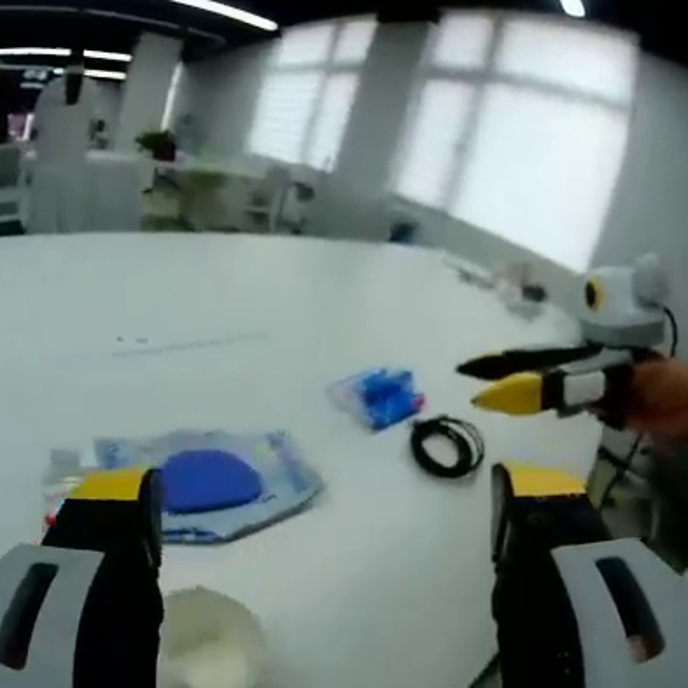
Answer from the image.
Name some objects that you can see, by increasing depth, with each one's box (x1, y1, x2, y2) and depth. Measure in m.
1. coiled black cable: [410, 415, 485, 480]; 0.517 m
2. small blue plastic packet: [327, 368, 425, 432]; 0.535 m
3. green potted plant: [135, 130, 177, 161]; 3.057 m
4. office chair: [245, 163, 292, 233]; 3.167 m

